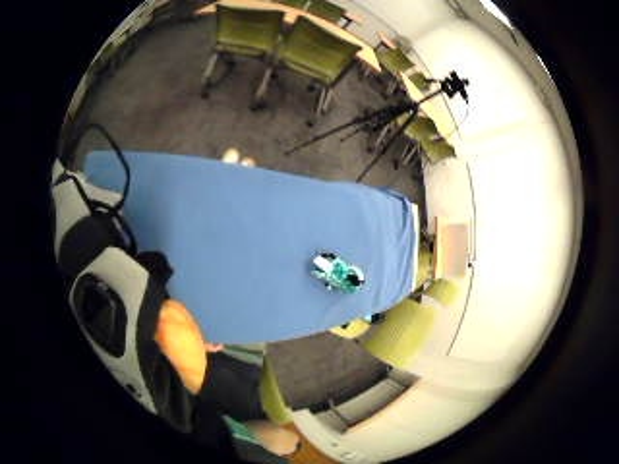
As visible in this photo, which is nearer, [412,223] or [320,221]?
[320,221]

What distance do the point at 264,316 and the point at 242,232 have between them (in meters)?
0.215

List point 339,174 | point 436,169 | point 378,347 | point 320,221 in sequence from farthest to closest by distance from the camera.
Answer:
point 436,169 → point 339,174 → point 378,347 → point 320,221

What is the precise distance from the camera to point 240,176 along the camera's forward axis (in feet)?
1.007

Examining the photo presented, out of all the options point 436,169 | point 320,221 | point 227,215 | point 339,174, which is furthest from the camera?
point 436,169

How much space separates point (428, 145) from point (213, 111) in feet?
8.224

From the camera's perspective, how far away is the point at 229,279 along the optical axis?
0.936 feet

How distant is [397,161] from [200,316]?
7.715 ft

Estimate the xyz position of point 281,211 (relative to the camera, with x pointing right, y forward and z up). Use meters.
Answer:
(-0.081, 0.352, 0.028)

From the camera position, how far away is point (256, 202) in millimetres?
324

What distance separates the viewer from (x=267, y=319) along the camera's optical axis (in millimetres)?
318

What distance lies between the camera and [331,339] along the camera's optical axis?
1390mm

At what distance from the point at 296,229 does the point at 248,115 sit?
1.228 m

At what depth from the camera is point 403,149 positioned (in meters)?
1.914

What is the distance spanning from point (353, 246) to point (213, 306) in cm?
42.0

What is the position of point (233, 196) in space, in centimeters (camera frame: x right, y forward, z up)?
(-18.2, 29.8, 6.1)

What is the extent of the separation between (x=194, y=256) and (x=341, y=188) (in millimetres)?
429

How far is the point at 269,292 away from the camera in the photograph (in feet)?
1.075

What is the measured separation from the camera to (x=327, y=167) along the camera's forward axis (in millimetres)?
1296

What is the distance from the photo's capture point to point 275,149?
1.087 m

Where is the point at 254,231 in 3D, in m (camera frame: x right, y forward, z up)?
(-0.137, 0.319, -0.018)

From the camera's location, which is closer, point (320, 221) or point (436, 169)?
point (320, 221)
